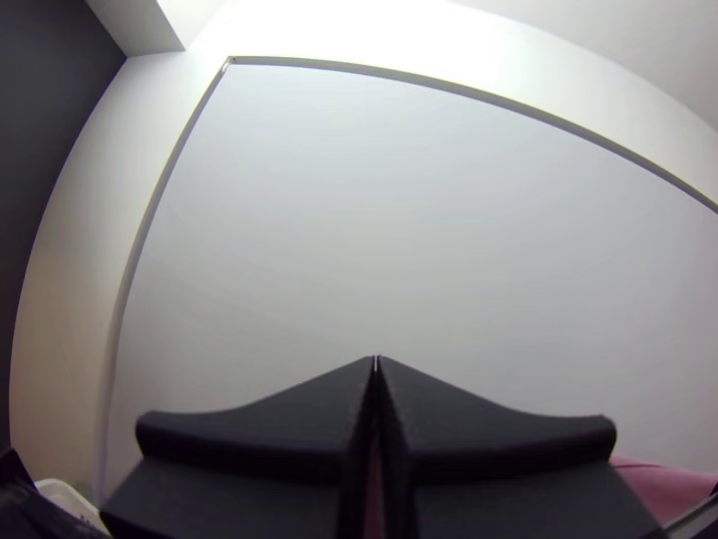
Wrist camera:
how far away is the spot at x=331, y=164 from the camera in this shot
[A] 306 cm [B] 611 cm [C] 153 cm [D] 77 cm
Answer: D
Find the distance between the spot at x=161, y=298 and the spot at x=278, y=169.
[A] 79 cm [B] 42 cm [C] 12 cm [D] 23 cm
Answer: B
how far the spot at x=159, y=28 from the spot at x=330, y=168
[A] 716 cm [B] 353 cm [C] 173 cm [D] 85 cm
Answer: D
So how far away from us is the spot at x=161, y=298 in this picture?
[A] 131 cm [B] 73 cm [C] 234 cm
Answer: B
